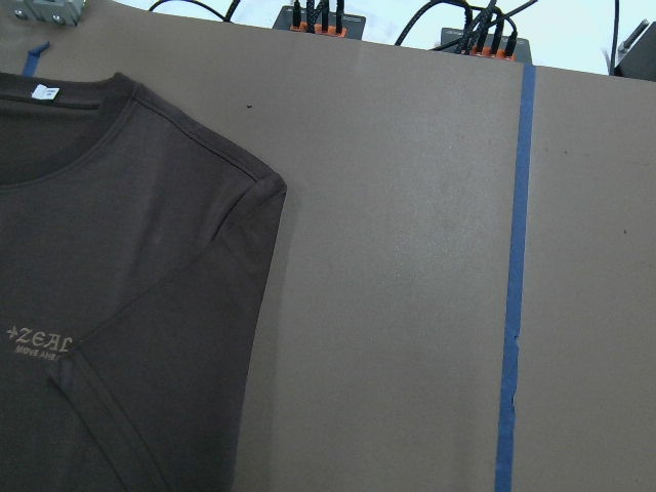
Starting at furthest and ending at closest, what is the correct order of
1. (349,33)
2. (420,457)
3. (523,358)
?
1. (349,33)
2. (523,358)
3. (420,457)

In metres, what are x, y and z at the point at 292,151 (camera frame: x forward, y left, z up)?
(0.363, 0.028, 0.072)

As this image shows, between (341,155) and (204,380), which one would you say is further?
(341,155)

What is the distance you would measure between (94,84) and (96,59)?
0.026 metres

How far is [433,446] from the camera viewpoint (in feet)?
0.968

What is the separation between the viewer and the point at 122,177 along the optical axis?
13.94 inches

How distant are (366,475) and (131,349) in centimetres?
17.1

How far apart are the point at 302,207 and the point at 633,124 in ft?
0.881

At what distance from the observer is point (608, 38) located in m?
0.516

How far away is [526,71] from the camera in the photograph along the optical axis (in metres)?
0.387

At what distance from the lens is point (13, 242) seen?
0.337 metres

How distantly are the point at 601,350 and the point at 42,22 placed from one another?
50.3cm

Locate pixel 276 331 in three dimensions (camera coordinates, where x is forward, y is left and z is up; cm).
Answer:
(31.8, 3.6, -5.9)

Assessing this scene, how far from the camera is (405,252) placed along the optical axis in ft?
1.105

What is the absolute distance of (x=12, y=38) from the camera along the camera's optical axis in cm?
39.5

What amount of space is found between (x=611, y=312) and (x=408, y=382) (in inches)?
5.85

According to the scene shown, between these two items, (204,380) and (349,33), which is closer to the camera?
(204,380)

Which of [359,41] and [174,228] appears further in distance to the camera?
[359,41]

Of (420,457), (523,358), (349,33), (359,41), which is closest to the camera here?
(420,457)

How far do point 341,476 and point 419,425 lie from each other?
0.057 metres

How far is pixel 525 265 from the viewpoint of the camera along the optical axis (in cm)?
33.4

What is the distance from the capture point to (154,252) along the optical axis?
33.5 centimetres

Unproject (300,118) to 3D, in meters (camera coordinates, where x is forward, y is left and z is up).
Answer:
(0.373, 0.022, 0.099)
